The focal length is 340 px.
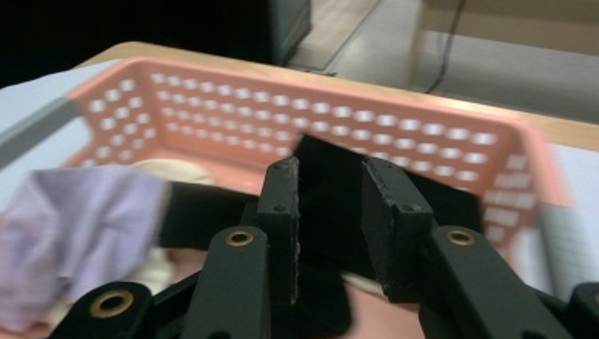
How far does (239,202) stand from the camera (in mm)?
183

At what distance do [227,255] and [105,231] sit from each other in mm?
184

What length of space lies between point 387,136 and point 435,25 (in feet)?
4.33

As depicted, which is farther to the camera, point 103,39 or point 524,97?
point 524,97

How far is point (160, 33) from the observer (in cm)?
141.7

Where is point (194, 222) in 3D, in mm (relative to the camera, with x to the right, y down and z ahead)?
(-59, 30, 189)

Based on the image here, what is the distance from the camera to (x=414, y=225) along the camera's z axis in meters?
0.07

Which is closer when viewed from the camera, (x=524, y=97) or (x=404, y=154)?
(x=404, y=154)

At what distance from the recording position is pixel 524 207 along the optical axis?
166 mm

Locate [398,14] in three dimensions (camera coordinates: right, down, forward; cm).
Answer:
(70.6, -111.0, 237.8)

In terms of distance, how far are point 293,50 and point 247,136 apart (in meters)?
1.75

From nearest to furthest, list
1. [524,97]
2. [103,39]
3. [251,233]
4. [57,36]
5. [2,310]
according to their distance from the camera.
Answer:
[251,233]
[2,310]
[57,36]
[103,39]
[524,97]

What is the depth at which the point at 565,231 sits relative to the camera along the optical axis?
0.451ft

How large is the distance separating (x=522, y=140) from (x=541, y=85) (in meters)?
1.94

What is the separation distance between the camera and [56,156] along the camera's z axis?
0.32m

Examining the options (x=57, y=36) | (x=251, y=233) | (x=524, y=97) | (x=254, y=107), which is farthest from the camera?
(x=524, y=97)

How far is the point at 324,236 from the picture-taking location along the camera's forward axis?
8.41 inches

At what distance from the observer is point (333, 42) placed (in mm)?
2072

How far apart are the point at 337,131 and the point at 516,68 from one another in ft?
6.82

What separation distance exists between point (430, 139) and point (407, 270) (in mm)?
157

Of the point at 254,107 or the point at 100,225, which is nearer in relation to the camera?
the point at 100,225

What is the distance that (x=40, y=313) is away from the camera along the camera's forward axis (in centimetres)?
18.2

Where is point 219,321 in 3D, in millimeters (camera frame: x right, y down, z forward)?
(-12, 23, 50)
